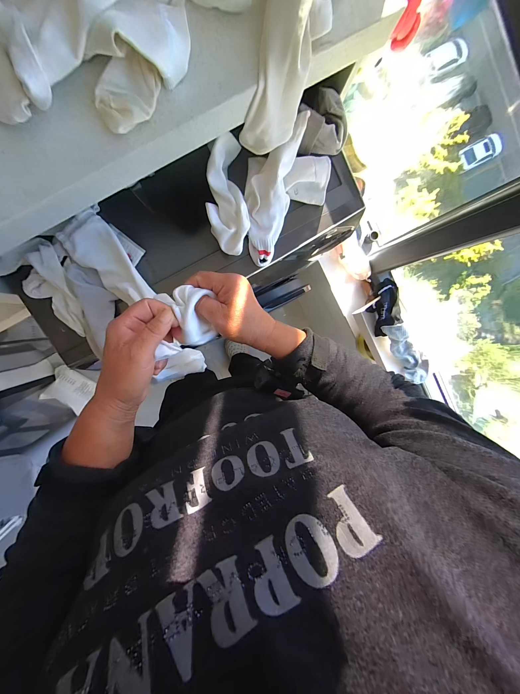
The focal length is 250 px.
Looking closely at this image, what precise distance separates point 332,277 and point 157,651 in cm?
84.9

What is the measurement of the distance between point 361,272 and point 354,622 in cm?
80.8

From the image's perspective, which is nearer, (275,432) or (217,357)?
(275,432)

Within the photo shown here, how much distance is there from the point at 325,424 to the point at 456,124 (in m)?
0.672

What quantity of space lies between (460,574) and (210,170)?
18.31 inches

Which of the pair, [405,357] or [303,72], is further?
[405,357]

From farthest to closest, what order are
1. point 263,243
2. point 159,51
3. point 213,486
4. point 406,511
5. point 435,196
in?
point 435,196, point 263,243, point 159,51, point 213,486, point 406,511

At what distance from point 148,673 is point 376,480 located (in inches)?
6.40

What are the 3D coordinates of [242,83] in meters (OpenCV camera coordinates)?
(-0.018, -0.276, 0.263)

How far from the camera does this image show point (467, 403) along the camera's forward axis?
0.871 metres

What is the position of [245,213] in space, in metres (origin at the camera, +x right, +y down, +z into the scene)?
(-0.022, -0.201, 0.378)

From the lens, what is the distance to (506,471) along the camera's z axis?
0.183 m

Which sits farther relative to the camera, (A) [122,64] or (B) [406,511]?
(A) [122,64]

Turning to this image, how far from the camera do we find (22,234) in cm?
28.4

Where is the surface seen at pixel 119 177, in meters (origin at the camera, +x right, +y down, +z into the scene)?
(-0.159, -0.191, 0.283)

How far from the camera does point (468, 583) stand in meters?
0.134

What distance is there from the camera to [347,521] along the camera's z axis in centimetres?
16.1

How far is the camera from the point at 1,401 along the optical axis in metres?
1.148

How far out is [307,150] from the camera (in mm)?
396

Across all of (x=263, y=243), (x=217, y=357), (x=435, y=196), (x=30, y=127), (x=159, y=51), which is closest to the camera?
(x=159, y=51)

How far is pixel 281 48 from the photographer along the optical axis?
0.247 meters

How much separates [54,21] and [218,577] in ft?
1.434

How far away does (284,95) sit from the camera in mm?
281
